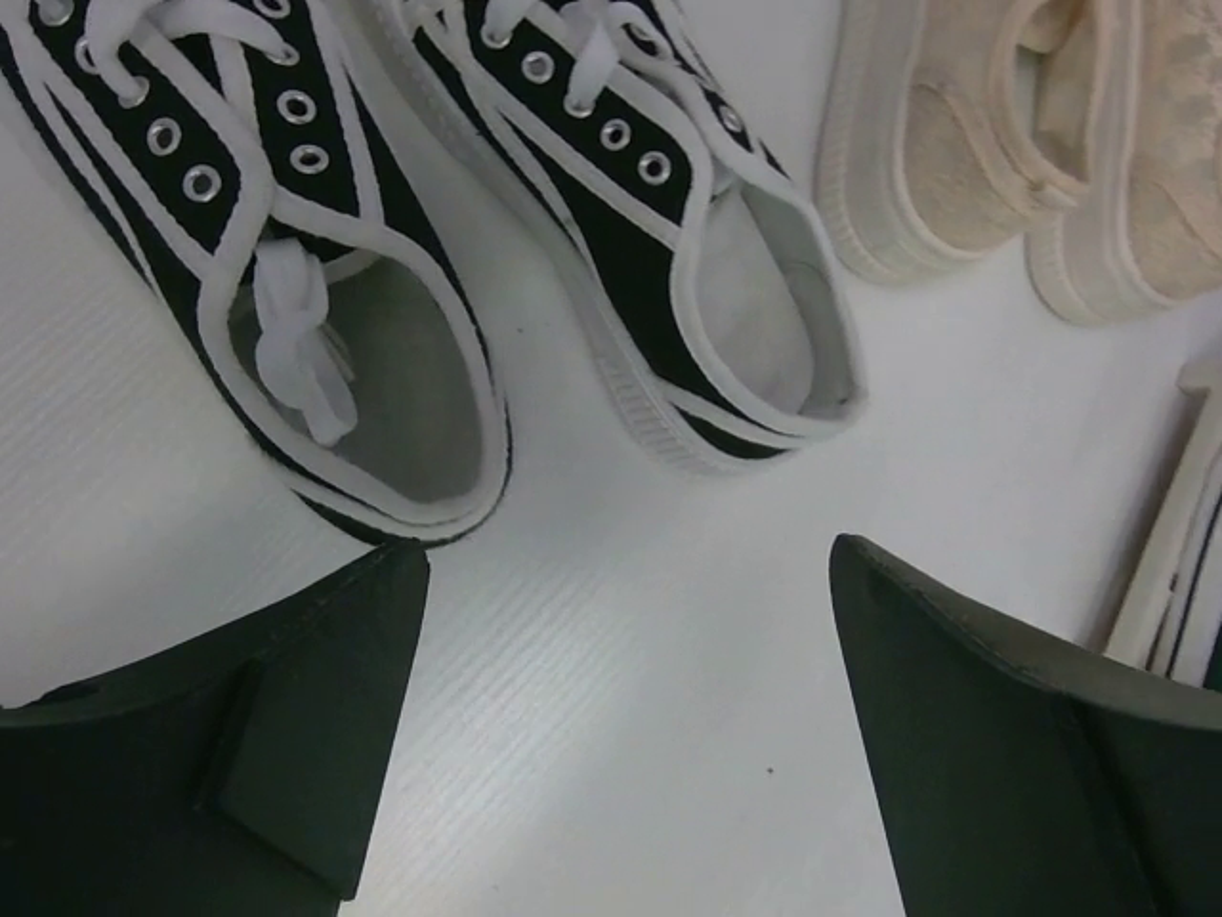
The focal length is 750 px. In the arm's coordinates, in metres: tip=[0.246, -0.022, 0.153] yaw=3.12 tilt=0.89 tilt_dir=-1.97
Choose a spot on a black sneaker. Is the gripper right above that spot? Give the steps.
Black sneaker: pixel (222, 134)
Where the gripper would land: (476, 492)
Offset right in the image ≈ -0.074 m
Offset up in the image ≈ 0.093 m
Image right, in the arm's axes = (cos(yaw), sin(yaw)) = (cos(3.12), sin(3.12)) = (-1.000, 0.022)
Image up, in the arm's axes = (-sin(yaw), cos(yaw)) = (-0.022, -1.000)
Move = offset right × image right + offset up × image up = -0.074 × (-1.000, 0.022) + 0.093 × (-0.022, -1.000) = (0.072, -0.095) m
Target = tip + move = (0.246, -0.022) + (0.072, -0.095) = (0.318, -0.117) m
Length of the move = √(0.072² + (-0.095)²) = 0.119 m
Lined up (within 0.02 m)? 0.119 ≥ 0.02, so no
